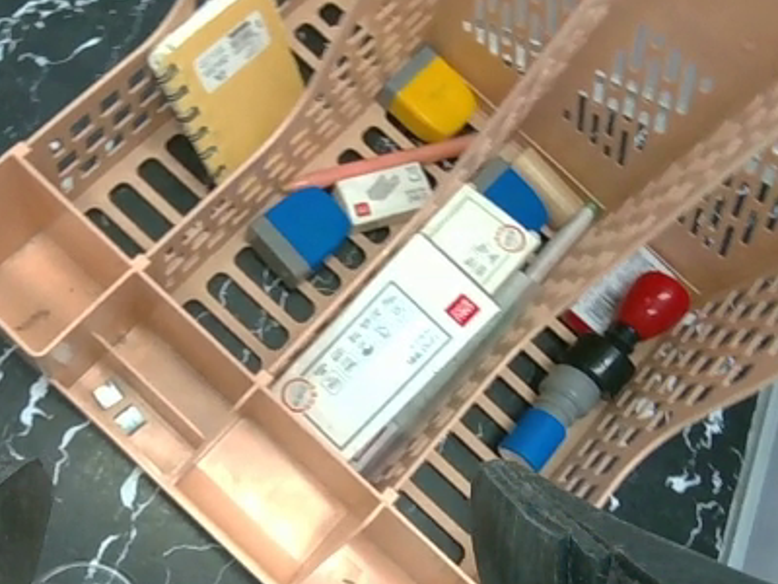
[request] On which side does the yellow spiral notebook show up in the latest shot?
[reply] left
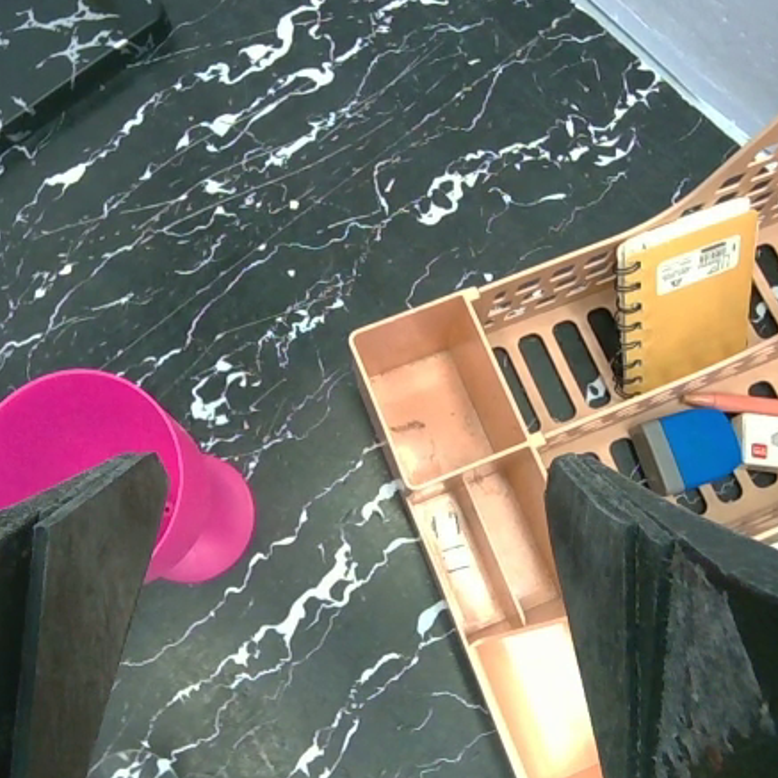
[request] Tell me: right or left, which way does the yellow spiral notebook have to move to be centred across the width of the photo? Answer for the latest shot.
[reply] left
